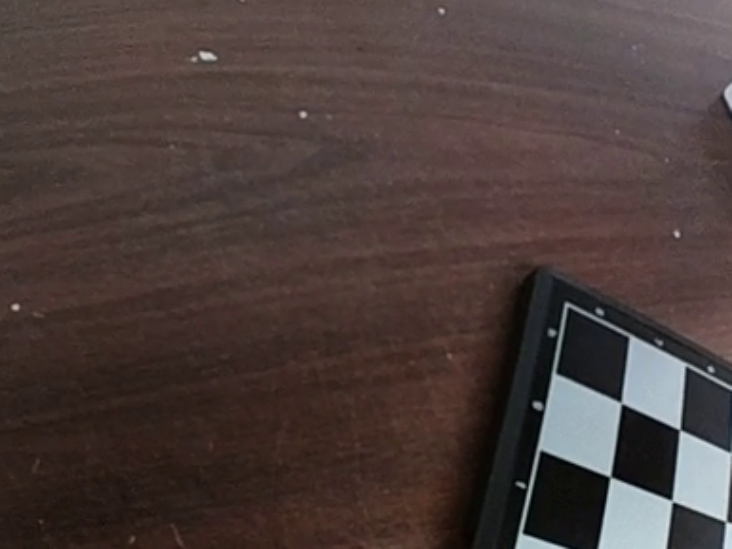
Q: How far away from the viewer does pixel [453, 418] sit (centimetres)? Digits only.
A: 22.9
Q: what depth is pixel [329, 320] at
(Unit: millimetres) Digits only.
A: 235
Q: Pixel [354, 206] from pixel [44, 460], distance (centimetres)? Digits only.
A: 15.3
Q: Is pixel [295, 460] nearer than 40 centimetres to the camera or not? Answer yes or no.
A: yes
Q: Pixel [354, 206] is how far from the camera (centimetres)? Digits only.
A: 26.3
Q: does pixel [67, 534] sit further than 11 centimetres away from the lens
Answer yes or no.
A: yes
